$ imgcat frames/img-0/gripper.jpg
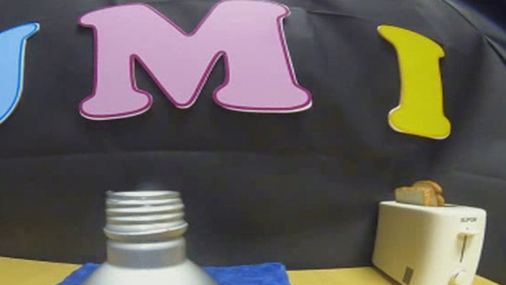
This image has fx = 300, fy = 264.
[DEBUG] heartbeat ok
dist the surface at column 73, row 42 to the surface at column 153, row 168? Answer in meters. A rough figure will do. Close to 0.30 m.
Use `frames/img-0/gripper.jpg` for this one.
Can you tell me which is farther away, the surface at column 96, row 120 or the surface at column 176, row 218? The surface at column 96, row 120 is further.
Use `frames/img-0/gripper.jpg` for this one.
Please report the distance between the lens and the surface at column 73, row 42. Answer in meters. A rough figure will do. It's roughly 0.42 m from the lens.
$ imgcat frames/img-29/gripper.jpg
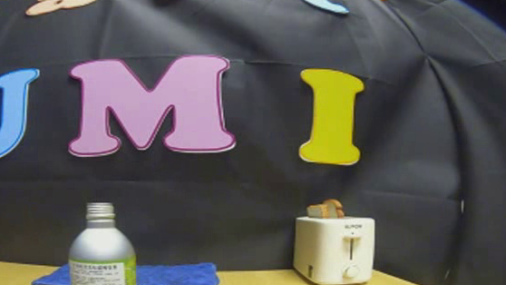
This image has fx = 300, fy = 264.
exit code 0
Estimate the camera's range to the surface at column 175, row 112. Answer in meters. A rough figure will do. About 0.62 m from the camera.
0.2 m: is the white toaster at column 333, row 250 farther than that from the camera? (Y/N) Y
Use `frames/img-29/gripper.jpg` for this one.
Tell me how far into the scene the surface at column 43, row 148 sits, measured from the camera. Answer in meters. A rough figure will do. The surface at column 43, row 148 sits about 0.54 m away.
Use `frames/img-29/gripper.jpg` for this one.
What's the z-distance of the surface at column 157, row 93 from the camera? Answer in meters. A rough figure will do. About 0.62 m from the camera.
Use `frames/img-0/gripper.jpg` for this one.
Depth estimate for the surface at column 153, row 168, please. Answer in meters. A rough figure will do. Depth: 0.44 m.
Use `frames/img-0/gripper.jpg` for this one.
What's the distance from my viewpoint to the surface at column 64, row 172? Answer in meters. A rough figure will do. About 0.41 m from the camera.
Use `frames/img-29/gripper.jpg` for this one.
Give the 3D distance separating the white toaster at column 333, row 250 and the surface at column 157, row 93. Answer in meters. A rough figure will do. Looks like 0.52 m.
